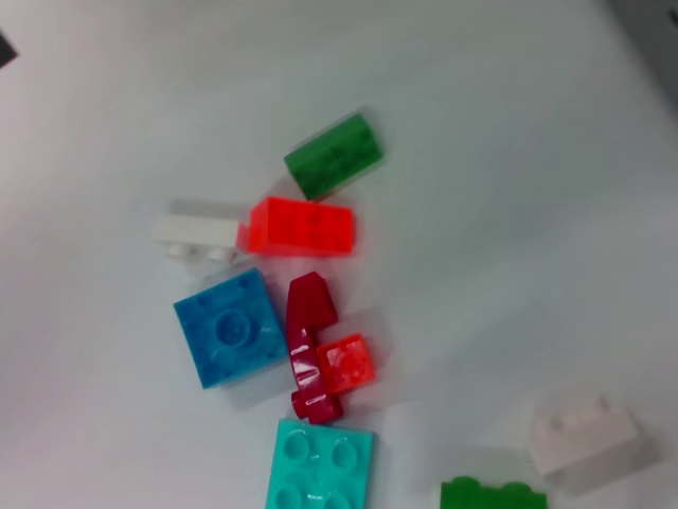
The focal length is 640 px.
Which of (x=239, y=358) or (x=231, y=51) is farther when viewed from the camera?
(x=231, y=51)

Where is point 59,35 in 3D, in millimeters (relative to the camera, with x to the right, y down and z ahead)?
(-116, -91, 264)

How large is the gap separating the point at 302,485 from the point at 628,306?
121mm

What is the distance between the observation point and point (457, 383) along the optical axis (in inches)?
8.49

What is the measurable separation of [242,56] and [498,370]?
15.1 centimetres

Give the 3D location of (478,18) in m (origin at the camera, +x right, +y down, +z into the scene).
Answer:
(0.049, -0.088, 0.239)

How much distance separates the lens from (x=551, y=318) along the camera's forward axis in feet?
0.706

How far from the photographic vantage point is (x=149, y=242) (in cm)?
24.1

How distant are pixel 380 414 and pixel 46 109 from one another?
0.177 metres

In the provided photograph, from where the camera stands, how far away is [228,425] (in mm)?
224

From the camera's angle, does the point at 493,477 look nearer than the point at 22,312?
Yes

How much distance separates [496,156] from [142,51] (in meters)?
0.145

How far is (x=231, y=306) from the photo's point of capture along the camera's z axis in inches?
8.74

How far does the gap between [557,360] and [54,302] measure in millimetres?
182

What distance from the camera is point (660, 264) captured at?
0.701 ft

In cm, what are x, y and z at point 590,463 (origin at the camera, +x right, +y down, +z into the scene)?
(7.8, 6.5, 20.5)

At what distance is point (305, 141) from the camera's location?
0.239 metres

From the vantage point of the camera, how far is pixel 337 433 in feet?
0.689

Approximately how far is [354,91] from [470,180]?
0.182 feet

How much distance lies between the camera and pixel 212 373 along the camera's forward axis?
21.9 centimetres
